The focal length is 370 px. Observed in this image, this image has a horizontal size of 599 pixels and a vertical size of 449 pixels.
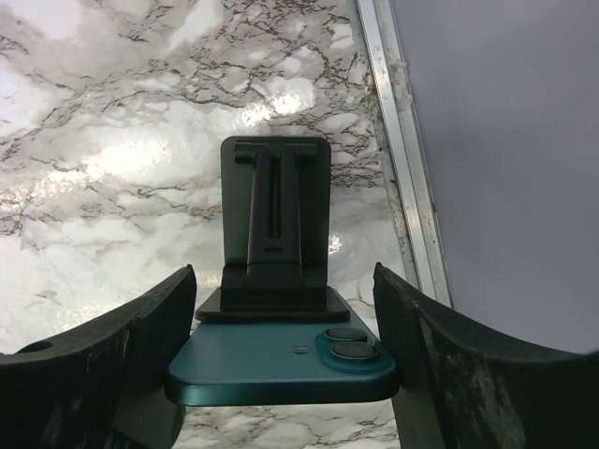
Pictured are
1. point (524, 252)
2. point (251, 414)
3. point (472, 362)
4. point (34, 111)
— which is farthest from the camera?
point (251, 414)

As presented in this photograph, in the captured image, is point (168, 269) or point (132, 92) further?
point (168, 269)

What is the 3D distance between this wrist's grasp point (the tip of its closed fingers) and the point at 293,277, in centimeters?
2.3

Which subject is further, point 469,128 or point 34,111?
point 34,111

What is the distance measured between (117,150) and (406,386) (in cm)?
21.9

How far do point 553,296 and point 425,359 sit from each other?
12.8 cm

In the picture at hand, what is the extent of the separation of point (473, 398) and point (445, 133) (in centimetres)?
19.7

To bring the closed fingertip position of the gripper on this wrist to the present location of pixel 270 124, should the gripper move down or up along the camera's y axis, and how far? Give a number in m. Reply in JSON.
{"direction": "up", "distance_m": 0.085}

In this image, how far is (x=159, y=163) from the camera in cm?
23.8

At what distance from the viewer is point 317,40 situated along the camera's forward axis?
0.225 metres

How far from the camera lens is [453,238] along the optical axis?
10.50 inches

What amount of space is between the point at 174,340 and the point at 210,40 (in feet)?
0.599

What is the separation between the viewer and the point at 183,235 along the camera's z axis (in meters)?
0.250

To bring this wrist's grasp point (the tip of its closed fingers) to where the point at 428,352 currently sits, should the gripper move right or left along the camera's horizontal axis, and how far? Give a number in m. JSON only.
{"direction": "right", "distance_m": 0.035}

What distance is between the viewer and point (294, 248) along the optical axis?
18.0 cm

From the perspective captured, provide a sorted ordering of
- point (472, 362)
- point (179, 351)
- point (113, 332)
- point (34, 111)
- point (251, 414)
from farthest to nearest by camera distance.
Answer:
point (251, 414) > point (34, 111) > point (179, 351) > point (113, 332) > point (472, 362)

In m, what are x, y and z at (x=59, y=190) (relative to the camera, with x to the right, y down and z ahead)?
(-0.159, -0.024, 0.238)

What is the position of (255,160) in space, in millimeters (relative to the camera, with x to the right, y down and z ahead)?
(-26, -38, 211)

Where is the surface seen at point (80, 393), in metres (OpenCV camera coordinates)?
(-0.042, 0.031, 0.068)

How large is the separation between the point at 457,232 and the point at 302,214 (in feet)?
0.366

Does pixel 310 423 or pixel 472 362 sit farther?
pixel 310 423

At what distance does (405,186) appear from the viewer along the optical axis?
0.270m

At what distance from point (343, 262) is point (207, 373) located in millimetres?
167

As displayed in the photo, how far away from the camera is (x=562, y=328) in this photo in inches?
6.96

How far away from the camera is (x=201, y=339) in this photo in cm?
13.3

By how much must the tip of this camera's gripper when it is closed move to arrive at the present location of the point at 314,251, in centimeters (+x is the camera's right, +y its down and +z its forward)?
(1.5, -0.3, 9.5)

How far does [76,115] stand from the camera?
0.227m
